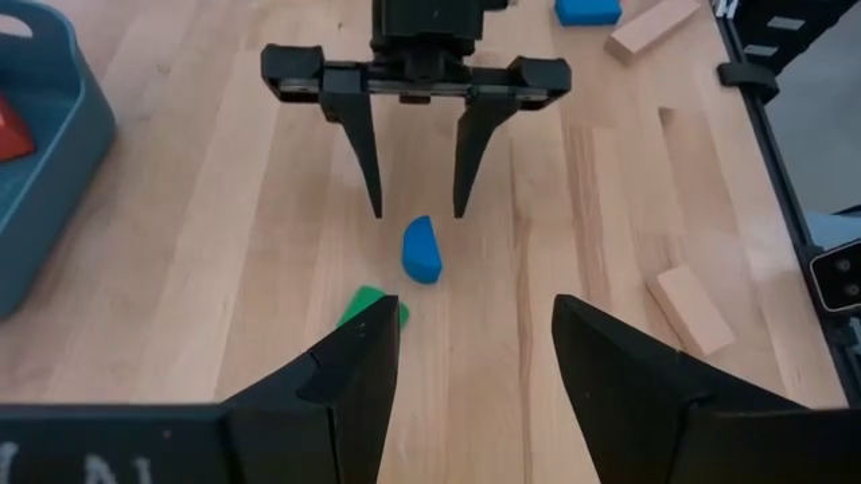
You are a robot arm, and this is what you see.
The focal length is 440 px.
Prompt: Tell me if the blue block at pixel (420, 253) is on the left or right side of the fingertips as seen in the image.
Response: left

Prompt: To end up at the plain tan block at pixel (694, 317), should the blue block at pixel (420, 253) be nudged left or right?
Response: right

